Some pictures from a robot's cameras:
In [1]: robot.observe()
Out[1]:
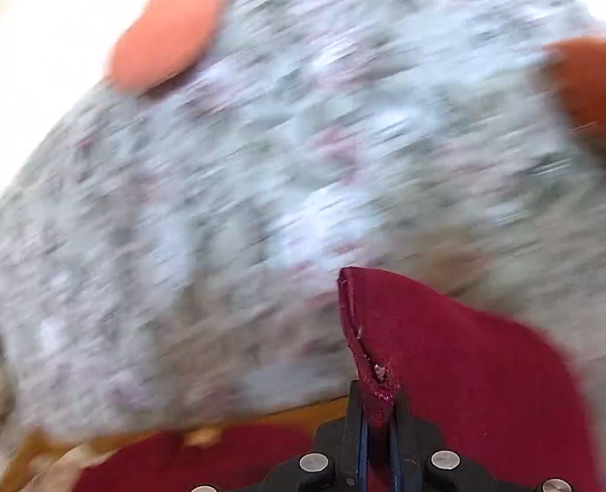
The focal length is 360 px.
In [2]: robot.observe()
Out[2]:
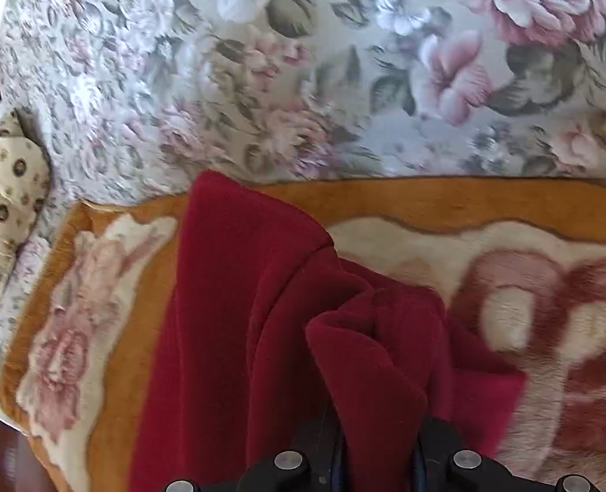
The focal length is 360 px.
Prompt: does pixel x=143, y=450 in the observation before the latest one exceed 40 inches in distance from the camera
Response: Nope

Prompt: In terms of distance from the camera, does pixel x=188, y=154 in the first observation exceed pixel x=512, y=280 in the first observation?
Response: Yep

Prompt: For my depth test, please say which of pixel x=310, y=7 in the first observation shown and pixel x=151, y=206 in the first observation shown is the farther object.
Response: Pixel x=151, y=206 in the first observation shown is the more distant one.

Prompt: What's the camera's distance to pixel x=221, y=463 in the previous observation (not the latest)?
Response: 13.4 inches, roughly.

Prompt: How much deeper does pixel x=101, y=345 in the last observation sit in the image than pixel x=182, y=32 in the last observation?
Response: My estimate is 3.6 inches.

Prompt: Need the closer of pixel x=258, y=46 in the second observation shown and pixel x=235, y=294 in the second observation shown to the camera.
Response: Pixel x=235, y=294 in the second observation shown.

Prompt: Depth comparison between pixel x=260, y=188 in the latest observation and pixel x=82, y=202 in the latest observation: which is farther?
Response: The more distant is pixel x=82, y=202 in the latest observation.

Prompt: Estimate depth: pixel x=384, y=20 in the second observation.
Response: The camera is 8.4 inches from pixel x=384, y=20 in the second observation.

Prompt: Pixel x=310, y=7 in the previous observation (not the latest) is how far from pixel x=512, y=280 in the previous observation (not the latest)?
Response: Roughly 15.1 inches.

